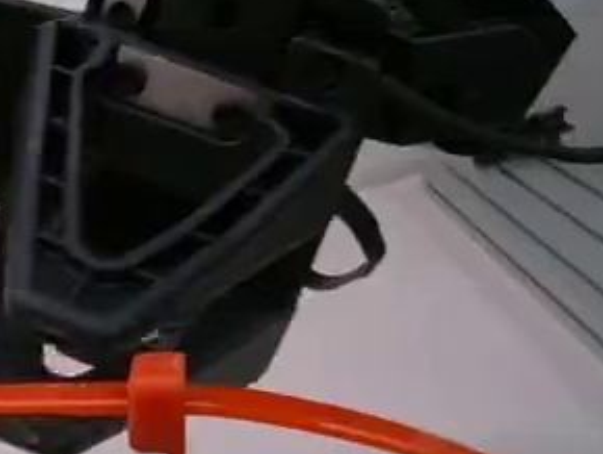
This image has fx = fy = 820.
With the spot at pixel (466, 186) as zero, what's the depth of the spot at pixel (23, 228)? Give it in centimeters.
-77.4cm
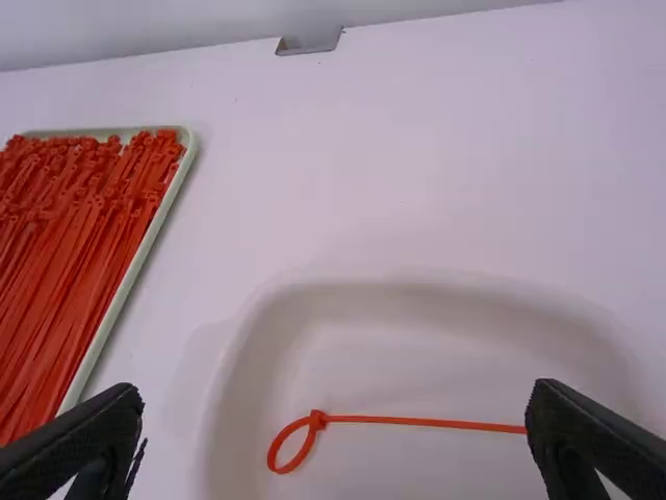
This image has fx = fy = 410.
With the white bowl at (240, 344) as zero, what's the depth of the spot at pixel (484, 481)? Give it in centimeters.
-3.1cm
